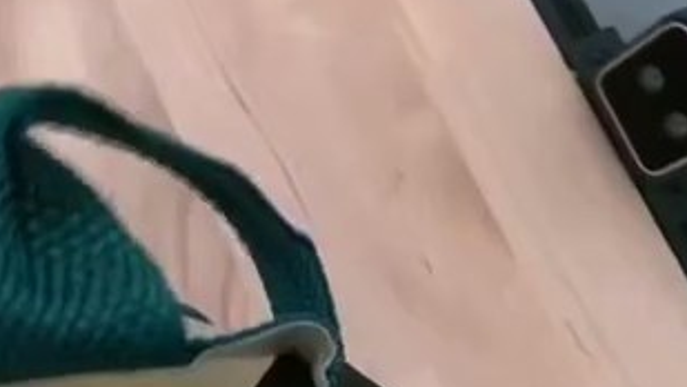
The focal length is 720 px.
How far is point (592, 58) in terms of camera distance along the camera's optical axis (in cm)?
29.1

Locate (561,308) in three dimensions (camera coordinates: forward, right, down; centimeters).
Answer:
(27.0, 7.8, 4.2)

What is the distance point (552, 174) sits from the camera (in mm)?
286

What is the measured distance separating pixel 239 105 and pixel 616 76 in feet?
0.44

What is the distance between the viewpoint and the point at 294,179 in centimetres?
26.0

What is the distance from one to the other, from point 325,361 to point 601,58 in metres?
0.22

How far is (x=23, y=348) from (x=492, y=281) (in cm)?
19.1

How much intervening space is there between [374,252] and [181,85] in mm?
92

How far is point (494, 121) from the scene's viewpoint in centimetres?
28.7

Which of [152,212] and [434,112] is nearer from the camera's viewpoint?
[152,212]

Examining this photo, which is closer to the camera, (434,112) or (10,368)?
(10,368)

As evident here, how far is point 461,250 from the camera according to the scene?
0.27 meters

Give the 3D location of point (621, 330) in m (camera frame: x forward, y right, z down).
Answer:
(0.274, 0.100, 0.051)

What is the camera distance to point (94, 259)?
112mm

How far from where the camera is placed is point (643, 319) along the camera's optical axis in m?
0.28

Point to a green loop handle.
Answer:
[87,221]

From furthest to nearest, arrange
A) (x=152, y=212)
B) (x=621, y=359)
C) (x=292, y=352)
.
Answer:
(x=621, y=359), (x=152, y=212), (x=292, y=352)

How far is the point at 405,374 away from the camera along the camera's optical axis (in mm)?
247
